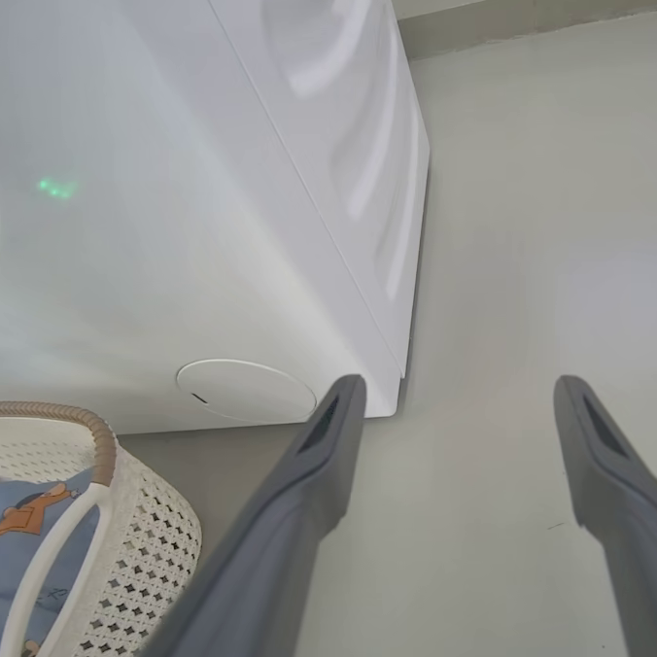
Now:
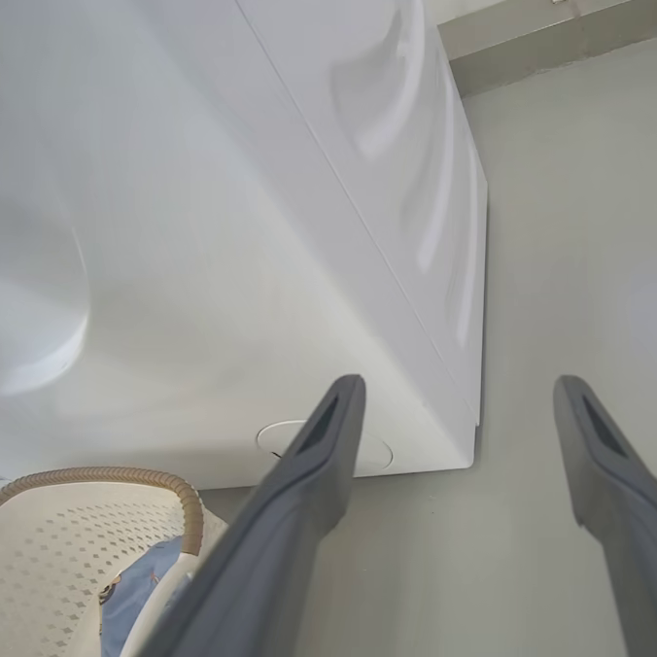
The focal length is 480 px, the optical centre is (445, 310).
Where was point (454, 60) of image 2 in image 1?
[403, 20]
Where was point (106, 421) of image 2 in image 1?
[13, 353]
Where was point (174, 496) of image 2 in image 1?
[86, 430]
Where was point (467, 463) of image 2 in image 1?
[390, 412]
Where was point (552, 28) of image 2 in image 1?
out of view
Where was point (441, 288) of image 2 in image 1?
[373, 238]
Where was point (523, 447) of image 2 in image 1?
[444, 397]
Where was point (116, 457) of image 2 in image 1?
[24, 395]
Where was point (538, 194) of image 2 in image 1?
[479, 162]
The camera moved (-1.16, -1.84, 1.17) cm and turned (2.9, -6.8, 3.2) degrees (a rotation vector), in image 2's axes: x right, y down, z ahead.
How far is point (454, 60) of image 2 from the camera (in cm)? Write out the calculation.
In image 1: (403, 20)
Lens distortion: small
With the camera's turn undone = (403, 20) rotated by (-2.9, 6.8, -3.2) degrees = (446, 55)
Shift in x = 446 - 454 = -8 px, too small to triangulate
Depth by eye ≈ 80.3 cm
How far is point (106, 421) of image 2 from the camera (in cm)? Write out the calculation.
In image 1: (13, 353)
Lens distortion: too large to triangulate
Depth by eye ≈ 35.6 cm
